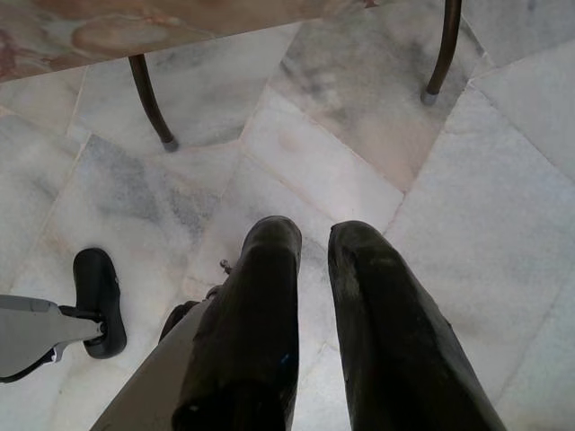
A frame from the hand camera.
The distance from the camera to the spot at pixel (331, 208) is 63 centimetres.
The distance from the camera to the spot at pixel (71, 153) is 64 centimetres.
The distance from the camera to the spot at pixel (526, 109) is 62 centimetres.
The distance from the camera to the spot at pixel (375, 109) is 63 centimetres.
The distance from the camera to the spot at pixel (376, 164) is 63 centimetres.
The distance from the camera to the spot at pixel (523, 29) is 62 centimetres.
